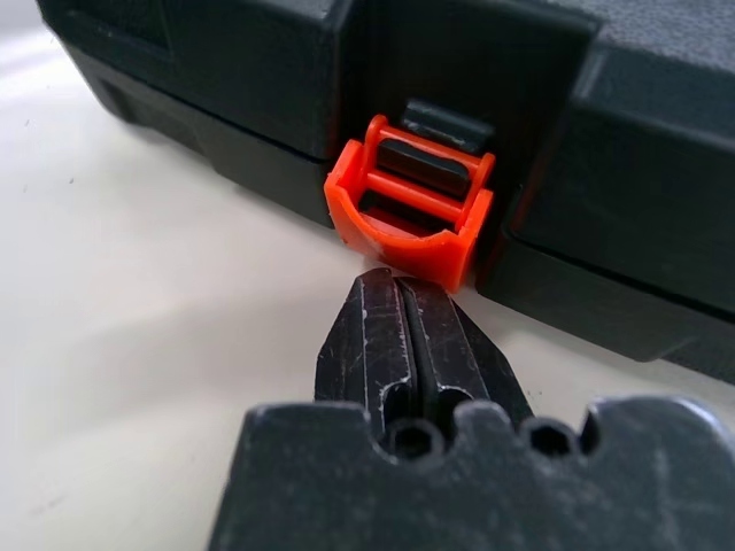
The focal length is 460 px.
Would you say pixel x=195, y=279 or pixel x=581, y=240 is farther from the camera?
Pixel x=195, y=279 is more distant.
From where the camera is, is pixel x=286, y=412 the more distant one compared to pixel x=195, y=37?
no
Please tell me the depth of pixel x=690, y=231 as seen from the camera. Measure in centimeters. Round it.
Around 6 cm.
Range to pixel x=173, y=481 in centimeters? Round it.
9 cm or so.
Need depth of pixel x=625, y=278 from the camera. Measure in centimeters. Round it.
The camera is 7 cm from pixel x=625, y=278.
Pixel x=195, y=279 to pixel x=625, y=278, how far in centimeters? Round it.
My estimate is 9 cm.
